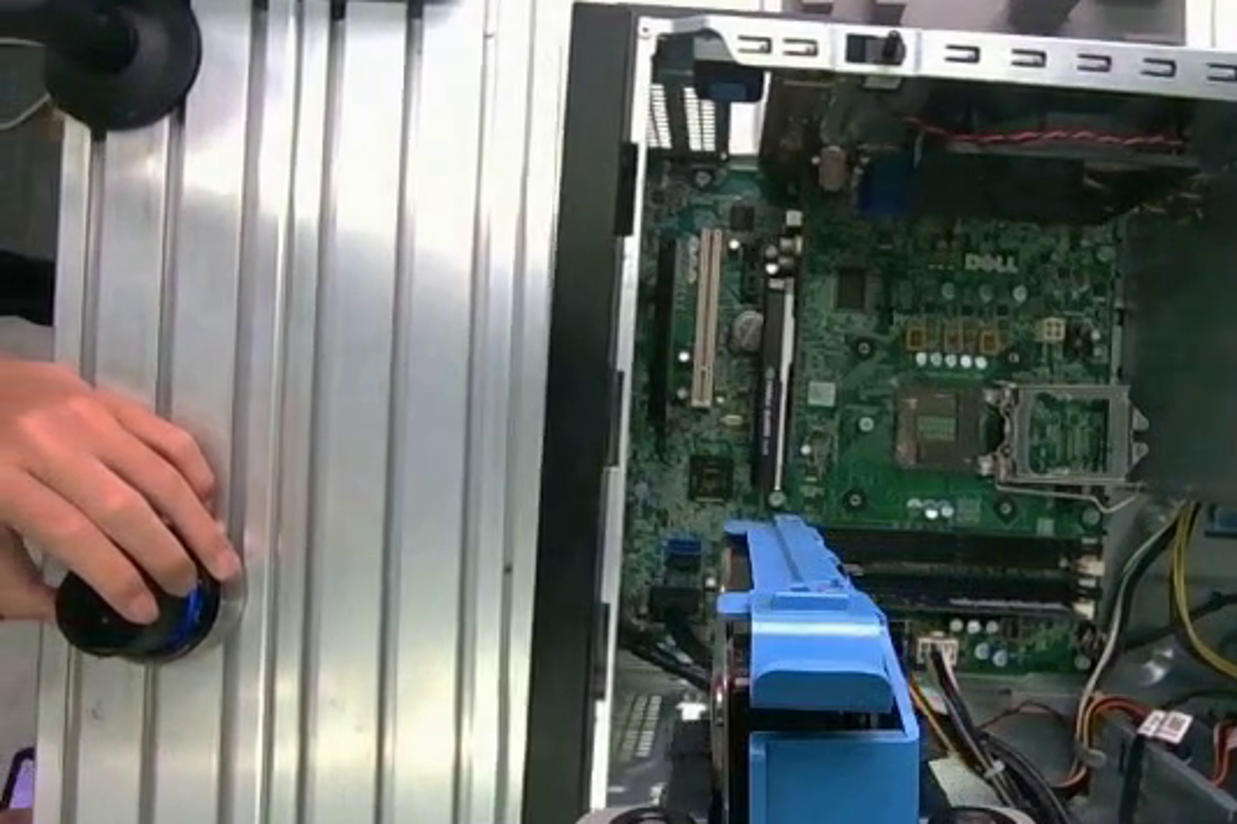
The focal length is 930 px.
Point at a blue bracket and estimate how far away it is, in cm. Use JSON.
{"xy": [832, 792], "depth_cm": 11.4}
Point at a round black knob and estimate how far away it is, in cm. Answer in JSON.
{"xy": [96, 630], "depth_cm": 41.1}
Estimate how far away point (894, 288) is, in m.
0.456
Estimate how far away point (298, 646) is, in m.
0.466
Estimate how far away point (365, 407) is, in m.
0.470
